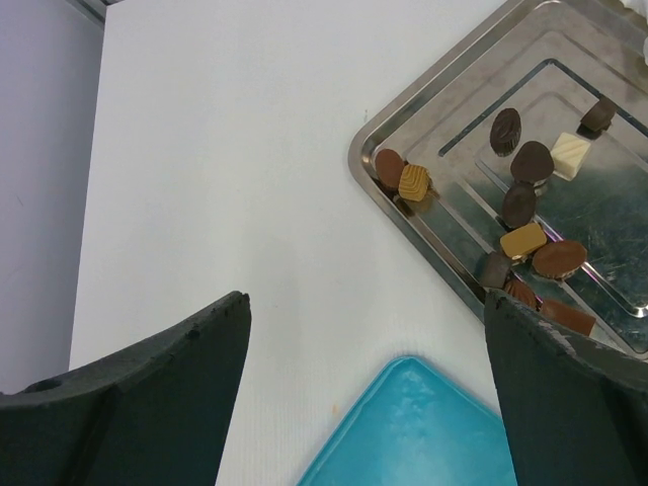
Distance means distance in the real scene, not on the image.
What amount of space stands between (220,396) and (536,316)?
8.7 centimetres

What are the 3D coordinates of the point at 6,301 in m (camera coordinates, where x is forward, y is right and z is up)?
(0.460, -0.308, -0.057)

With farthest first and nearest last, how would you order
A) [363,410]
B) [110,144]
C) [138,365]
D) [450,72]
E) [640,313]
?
[110,144] > [450,72] > [363,410] > [640,313] > [138,365]

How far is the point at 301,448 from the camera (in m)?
0.35

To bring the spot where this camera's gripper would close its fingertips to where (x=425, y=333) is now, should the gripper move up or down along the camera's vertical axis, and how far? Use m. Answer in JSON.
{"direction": "down", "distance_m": 0.052}

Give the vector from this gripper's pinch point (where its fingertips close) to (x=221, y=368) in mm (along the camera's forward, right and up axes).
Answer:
(-26, -42, -15)

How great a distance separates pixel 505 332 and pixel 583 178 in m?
0.26

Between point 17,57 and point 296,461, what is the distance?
0.51 m

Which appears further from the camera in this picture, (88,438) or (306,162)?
(306,162)

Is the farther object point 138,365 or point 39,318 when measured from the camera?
point 39,318

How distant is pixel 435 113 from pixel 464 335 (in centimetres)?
19.3

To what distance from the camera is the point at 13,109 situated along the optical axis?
0.49 metres

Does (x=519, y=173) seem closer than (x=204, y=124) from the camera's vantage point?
Yes

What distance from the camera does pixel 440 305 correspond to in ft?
1.11

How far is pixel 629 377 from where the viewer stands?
70mm

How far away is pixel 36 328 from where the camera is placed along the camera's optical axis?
1.579 feet

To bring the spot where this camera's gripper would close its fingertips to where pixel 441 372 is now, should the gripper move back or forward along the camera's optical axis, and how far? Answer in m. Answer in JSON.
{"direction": "forward", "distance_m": 0.177}

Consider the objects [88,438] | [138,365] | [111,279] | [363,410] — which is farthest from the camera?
[111,279]

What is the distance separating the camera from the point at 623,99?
32.2 centimetres

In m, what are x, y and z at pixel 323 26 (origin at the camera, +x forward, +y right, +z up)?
(0.450, 0.000, 0.222)

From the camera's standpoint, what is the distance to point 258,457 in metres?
0.36

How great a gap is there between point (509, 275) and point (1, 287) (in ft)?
1.55

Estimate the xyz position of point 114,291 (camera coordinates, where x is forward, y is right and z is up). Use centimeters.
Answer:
(46.5, -20.9, -4.9)

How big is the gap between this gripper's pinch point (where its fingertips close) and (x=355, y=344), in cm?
21.8

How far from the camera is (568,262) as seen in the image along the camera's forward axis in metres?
0.29

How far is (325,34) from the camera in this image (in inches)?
17.59

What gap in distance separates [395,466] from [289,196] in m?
0.24
